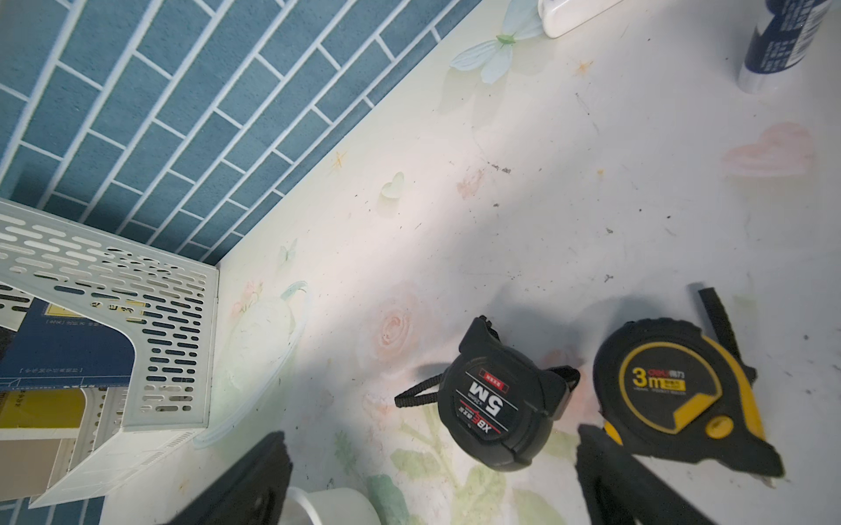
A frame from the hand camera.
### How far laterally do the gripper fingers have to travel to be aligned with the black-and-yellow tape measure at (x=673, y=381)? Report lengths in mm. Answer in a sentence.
The sideways correction needed to align the end effector with the black-and-yellow tape measure at (x=673, y=381) is 116 mm to the right.

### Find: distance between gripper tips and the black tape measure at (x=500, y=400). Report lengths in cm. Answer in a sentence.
The separation between the fingertips and the black tape measure at (x=500, y=400) measures 9.0 cm.

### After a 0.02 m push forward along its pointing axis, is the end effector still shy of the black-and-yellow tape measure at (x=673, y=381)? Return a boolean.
True

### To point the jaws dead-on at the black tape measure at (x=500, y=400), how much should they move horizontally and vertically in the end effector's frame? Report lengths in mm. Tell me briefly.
You'd move 43 mm to the right and 51 mm down.

